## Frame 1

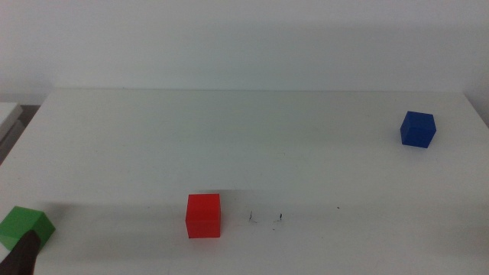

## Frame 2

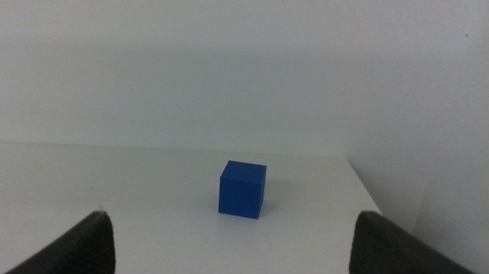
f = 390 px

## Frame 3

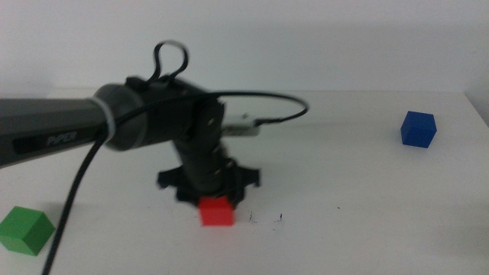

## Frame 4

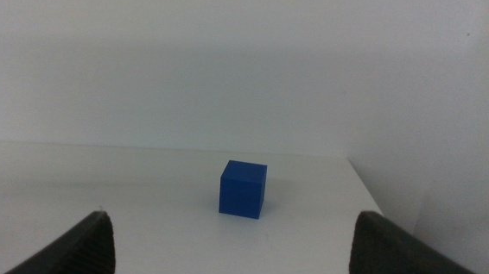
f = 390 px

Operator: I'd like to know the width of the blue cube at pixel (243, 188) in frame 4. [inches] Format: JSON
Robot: {"estimate_in": 2.1}
